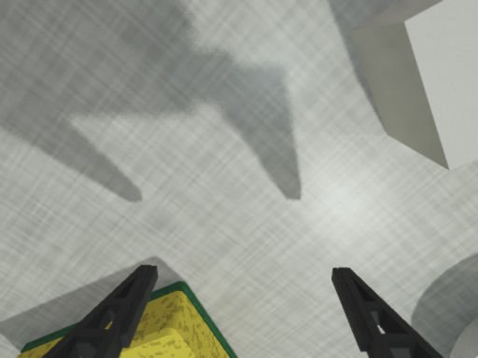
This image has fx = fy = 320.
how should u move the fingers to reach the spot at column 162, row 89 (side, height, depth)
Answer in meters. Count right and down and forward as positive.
-0.032, -0.064, 0.029
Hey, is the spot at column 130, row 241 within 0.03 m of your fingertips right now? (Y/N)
N
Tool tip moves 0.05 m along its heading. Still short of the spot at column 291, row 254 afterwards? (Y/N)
N
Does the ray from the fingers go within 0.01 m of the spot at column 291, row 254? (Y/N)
N
